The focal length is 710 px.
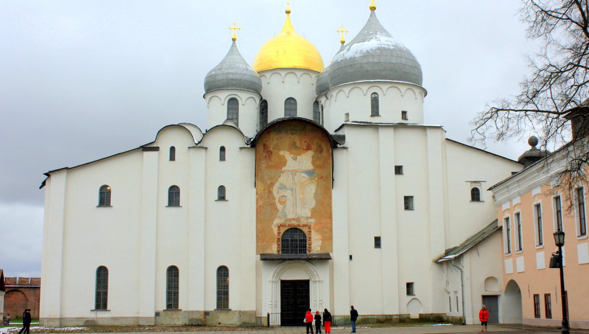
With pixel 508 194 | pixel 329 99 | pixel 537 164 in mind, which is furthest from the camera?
pixel 329 99

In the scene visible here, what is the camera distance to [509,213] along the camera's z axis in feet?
103

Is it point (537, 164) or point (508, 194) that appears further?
point (508, 194)

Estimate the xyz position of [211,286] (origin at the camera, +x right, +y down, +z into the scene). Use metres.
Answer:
(-3.98, 5.69, 33.85)

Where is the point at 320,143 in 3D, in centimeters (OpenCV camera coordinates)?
(132, -119, 3529)

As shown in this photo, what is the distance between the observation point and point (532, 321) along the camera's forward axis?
28.5 meters

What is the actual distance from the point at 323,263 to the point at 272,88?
13.0m

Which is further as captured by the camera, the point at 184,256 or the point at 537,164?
the point at 184,256

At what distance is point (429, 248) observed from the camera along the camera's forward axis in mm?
34763

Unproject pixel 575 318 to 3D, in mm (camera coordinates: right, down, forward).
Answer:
(9861, 5333, 24481)

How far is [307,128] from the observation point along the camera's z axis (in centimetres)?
3531

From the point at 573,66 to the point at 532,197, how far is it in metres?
14.1

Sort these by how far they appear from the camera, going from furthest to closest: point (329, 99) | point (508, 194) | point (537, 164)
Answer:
point (329, 99), point (508, 194), point (537, 164)

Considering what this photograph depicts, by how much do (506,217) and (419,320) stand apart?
6550 millimetres

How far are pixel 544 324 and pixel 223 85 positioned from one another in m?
22.1

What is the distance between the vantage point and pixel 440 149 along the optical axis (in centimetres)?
3581

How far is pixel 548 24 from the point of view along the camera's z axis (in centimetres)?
1611

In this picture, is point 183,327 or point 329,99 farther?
point 329,99

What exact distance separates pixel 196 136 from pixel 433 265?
1399 centimetres

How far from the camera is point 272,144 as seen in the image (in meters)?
35.2

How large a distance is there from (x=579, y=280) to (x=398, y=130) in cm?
1386

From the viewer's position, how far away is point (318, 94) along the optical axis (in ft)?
135

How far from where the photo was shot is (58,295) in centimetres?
3373
